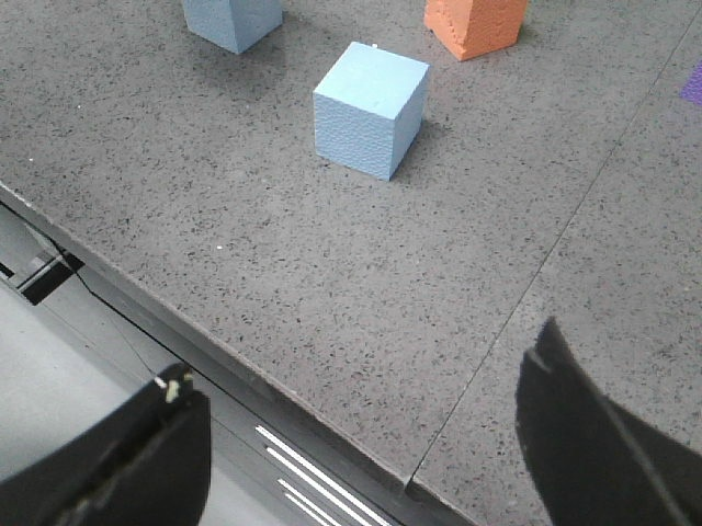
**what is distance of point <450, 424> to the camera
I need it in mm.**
Maybe 293 mm.

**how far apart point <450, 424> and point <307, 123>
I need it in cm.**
It comes to 24.9 cm.

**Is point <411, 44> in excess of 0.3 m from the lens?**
yes

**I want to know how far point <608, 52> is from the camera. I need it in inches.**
It's 18.9 in away.

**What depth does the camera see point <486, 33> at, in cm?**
I'd estimate 45.7 cm.

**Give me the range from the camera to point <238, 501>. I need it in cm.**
Depth: 102.0 cm.

